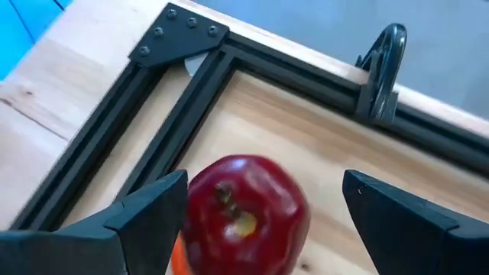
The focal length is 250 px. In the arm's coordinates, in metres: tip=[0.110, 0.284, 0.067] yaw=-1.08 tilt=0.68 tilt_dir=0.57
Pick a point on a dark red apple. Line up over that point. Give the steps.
Dark red apple: at (244, 214)
Going straight down, the gripper lands at: (268, 183)
Error right in the picture: about -0.011 m
Error up in the picture: about -0.014 m
Picture right, in the arm's axes = (cos(yaw), sin(yaw)) = (cos(-1.08), sin(-1.08)) = (0.471, -0.882)
Picture up, in the arm's axes = (-sin(yaw), cos(yaw)) = (0.882, 0.471)
Move = error right * picture right + error up * picture up = -0.011 * (0.471, -0.882) + (-0.014) * (0.882, 0.471) = (-0.018, 0.003) m
Target = tip + move = (0.110, 0.284) + (-0.018, 0.003) = (0.092, 0.287) m
Distance to move = sqrt((-0.018)^2 + 0.003^2) = 0.018 m
Lined up before the move (within 0.02 m)? 0.018 < 0.02, so yes
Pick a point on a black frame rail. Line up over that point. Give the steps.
Black frame rail: at (192, 97)
Going straight down, the gripper lands at: (268, 183)
Error right in the picture: about -0.054 m
Error up in the picture: about 0.074 m
Picture right, in the arm's axes = (cos(yaw), sin(yaw)) = (cos(-1.08), sin(-1.08)) = (0.471, -0.882)
Picture up, in the arm's axes = (-sin(yaw), cos(yaw)) = (0.882, 0.471)
Move = error right * picture right + error up * picture up = -0.054 * (0.471, -0.882) + 0.074 * (0.882, 0.471) = (0.040, 0.082) m
Target = tip + move = (0.110, 0.284) + (0.040, 0.082) = (0.150, 0.366) m
Distance to move = sqrt(0.040^2 + 0.082^2) = 0.091 m
Lined up before the move (within 0.02 m)? 0.091 >= 0.02, so no
